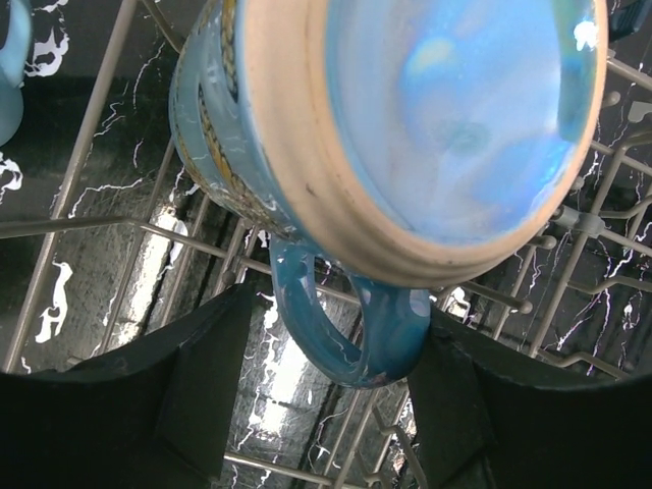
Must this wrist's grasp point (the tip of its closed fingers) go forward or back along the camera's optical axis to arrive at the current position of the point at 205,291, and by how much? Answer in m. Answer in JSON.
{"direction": "forward", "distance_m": 0.100}

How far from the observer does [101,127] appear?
23.2 cm

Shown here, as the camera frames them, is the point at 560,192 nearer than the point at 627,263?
Yes

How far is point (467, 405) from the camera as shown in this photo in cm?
7.9

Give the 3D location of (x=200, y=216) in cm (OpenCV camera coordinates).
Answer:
(-7.8, -2.0, 24.4)

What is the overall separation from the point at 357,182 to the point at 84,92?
23.1cm

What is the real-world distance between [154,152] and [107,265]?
7.5 cm

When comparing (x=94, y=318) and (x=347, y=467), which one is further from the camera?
(x=347, y=467)

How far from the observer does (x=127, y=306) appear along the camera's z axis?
24.5cm

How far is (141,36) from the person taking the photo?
229mm

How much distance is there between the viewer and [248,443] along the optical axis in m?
0.263

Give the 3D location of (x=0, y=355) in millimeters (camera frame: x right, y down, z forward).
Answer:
(-199, 65, 239)

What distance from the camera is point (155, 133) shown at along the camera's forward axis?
23.6cm

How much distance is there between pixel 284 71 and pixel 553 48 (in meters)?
0.056

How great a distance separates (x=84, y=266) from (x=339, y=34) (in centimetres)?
23.6

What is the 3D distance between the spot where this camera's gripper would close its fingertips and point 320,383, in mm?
135

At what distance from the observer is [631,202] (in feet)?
0.908

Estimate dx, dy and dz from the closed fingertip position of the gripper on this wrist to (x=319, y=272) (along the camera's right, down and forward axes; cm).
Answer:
(-0.3, -0.4, 10.8)

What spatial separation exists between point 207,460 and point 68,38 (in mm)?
244

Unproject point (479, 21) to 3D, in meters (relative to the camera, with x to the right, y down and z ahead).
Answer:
(0.028, -0.042, 0.073)

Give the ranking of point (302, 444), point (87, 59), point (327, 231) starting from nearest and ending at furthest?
point (327, 231) < point (87, 59) < point (302, 444)

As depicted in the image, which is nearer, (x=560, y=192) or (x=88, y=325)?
(x=560, y=192)

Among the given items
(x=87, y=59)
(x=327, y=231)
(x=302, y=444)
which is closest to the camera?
(x=327, y=231)

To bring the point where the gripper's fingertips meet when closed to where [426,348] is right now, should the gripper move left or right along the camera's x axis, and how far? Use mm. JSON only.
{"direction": "right", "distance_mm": 30}

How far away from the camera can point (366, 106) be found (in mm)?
69

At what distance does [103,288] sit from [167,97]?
0.402 feet

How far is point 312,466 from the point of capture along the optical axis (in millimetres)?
270
